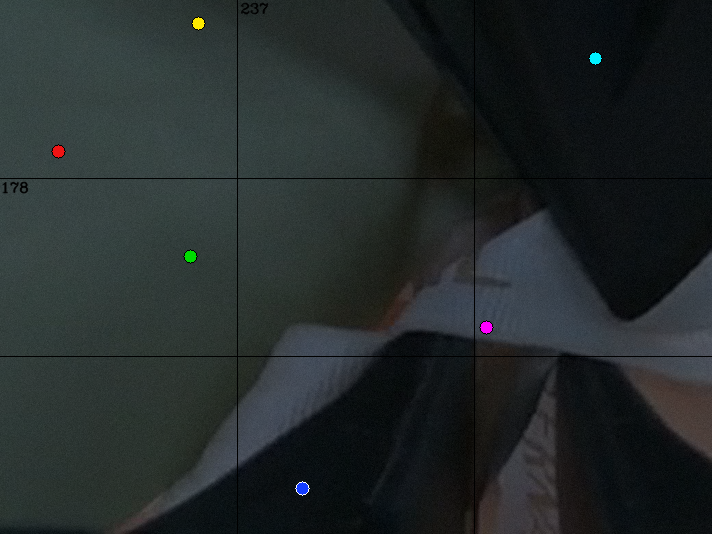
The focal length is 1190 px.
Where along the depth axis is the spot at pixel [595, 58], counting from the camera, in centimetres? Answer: 10.2 centimeters
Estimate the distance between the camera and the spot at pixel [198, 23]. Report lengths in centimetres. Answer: 13.8 centimeters
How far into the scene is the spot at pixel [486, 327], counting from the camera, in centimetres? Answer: 12.7 centimeters
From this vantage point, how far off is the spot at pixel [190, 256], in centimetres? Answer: 13.2 centimeters
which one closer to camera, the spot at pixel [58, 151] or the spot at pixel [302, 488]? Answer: the spot at pixel [302, 488]
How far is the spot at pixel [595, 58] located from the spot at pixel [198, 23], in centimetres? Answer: 5.4 centimeters
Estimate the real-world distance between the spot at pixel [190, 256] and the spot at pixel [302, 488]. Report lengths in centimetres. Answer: 4.5 centimeters
